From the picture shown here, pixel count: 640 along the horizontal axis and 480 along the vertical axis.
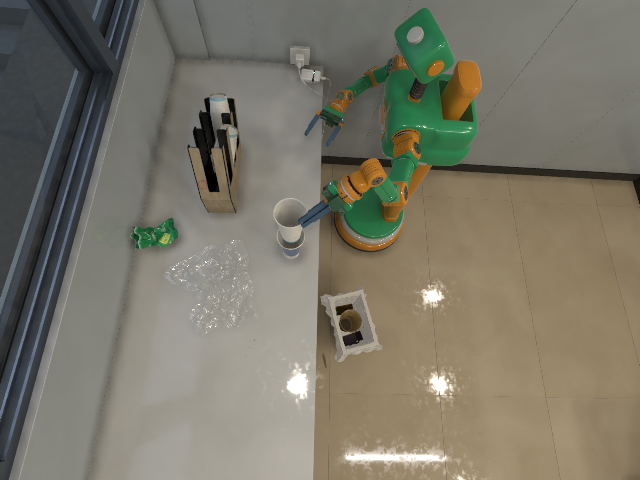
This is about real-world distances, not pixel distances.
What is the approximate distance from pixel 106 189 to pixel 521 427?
7.317ft

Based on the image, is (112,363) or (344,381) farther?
(344,381)

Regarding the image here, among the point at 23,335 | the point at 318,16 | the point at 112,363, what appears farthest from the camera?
the point at 318,16

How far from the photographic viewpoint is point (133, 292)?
1.209m

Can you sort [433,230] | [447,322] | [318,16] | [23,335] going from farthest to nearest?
[433,230], [447,322], [318,16], [23,335]

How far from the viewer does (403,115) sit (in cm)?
116.2

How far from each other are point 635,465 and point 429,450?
110.7 centimetres

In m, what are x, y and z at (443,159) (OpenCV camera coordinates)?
(0.449, -0.293, 1.286)

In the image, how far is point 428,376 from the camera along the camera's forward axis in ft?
6.386

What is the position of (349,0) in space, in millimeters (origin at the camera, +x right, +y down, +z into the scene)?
(109, -886, 1308)

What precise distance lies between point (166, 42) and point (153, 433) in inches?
57.34

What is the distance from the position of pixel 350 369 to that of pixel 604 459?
1.412 metres

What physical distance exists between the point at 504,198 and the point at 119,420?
238.9cm

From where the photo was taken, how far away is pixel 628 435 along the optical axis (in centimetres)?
191.5

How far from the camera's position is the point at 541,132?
200.5 cm

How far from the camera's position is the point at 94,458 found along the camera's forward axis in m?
1.042

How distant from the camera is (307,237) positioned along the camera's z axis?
51.92 inches

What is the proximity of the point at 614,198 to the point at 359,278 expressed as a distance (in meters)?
1.875

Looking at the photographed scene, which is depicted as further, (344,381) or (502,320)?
(502,320)

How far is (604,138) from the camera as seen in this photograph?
80.45 inches

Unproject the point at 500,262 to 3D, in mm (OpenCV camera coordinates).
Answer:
(1124, 140, 2202)

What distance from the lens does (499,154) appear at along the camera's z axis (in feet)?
7.280

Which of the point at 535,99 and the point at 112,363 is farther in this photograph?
the point at 535,99
